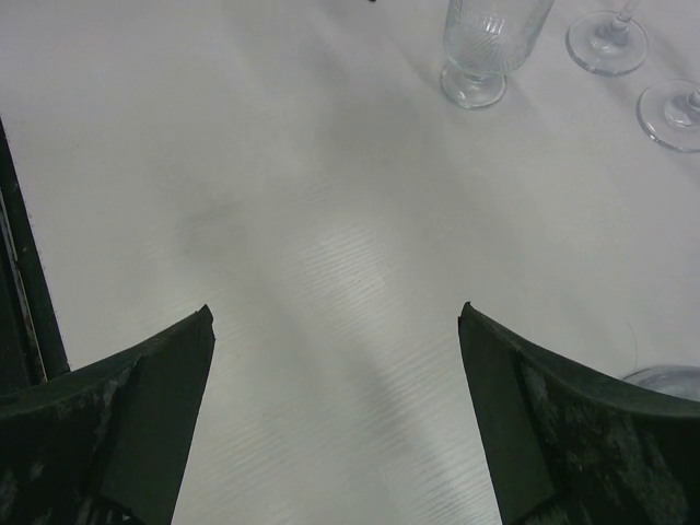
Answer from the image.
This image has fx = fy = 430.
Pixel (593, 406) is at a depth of 7 cm.
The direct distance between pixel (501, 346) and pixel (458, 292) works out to 21 cm.
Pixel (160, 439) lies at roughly 11 cm from the camera.
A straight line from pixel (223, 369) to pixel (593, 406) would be 27 cm long.
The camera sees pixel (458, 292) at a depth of 31 cm.
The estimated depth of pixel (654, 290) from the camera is 31 cm.
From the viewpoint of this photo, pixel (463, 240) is 33 cm away.
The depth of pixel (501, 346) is 11 cm.
